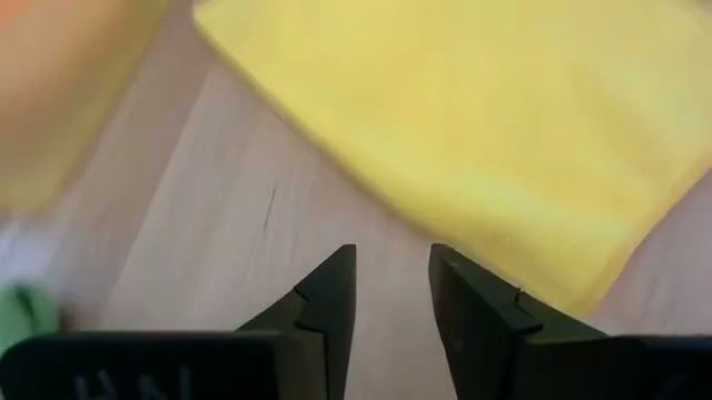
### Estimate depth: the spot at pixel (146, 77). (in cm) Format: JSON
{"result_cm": 25.0}

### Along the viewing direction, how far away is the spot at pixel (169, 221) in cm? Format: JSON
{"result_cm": 19.7}

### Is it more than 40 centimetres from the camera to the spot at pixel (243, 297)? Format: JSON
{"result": false}

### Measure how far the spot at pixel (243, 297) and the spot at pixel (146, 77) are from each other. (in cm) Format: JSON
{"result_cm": 18.1}

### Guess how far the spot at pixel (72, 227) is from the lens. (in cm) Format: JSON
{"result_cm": 20.8}

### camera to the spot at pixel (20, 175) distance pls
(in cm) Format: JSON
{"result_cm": 21.1}

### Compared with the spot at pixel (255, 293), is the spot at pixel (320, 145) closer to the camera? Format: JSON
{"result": false}

